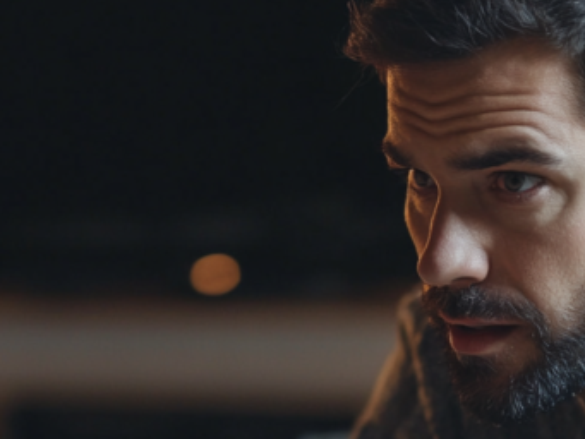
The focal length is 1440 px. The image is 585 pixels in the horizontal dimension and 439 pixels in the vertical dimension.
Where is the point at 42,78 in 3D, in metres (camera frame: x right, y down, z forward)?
(-0.54, -0.31, 3.13)

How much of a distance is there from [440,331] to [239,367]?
2022 millimetres

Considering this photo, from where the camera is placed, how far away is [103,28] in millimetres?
3093

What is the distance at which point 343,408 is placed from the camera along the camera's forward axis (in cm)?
294

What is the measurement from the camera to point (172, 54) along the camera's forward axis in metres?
3.06

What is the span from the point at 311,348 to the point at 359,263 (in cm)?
20

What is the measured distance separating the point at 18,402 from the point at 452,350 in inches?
90.3

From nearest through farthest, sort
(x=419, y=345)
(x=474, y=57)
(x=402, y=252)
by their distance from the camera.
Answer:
(x=474, y=57), (x=419, y=345), (x=402, y=252)

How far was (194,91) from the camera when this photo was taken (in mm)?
3052

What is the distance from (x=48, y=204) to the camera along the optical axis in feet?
10.3

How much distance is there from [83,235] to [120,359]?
11.1 inches

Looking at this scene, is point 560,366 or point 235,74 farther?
point 235,74

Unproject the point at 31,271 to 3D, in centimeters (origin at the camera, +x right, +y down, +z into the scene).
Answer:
(-57, 11, 315)

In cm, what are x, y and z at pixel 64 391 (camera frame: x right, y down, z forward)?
(-50, 38, 313)

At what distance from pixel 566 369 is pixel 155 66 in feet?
7.22

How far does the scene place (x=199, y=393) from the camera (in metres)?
3.04

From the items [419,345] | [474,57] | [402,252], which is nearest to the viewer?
[474,57]

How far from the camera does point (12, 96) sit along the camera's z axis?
10.3 ft

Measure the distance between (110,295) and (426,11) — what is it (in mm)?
2250

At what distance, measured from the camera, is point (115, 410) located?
3.08 meters

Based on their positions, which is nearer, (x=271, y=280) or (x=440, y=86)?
(x=440, y=86)

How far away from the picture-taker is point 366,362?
292 centimetres
